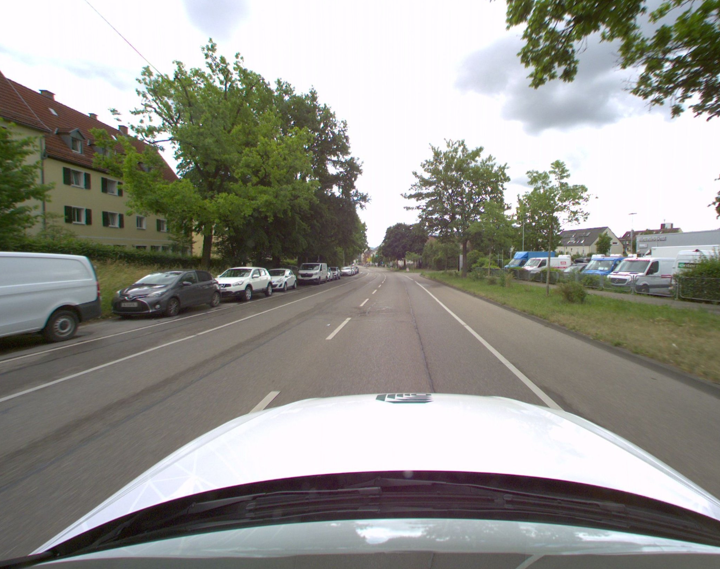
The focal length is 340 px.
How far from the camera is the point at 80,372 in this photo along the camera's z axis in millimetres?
5700

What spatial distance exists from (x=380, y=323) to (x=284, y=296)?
1068 centimetres

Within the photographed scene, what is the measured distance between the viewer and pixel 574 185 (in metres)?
12.0

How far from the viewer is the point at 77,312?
8.64 meters

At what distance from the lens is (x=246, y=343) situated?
738 cm

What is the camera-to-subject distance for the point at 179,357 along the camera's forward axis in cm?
646

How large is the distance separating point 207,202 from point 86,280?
13.0 meters

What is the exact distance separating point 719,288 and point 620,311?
6069 millimetres

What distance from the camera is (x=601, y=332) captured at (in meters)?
6.25

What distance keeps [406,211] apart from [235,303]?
788 inches

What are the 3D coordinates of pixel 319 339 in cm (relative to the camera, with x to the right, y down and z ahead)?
(-81, 113, 741)

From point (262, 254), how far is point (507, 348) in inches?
1218

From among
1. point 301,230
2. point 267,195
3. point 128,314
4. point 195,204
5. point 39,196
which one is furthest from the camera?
point 301,230

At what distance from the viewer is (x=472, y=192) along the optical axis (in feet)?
88.7

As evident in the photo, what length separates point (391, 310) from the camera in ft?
38.8

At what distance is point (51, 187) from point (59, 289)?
713cm

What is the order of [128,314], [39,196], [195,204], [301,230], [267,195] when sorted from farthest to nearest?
[301,230], [267,195], [195,204], [39,196], [128,314]

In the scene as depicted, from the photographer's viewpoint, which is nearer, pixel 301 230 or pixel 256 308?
pixel 256 308

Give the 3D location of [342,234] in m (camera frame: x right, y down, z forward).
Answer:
(-2.28, -7.24, 49.67)

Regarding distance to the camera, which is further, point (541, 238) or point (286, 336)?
point (541, 238)

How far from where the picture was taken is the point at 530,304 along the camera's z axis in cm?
1073

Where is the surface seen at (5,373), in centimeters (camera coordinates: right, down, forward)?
(-521, 128, 579)

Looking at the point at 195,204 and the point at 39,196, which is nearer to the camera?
the point at 39,196
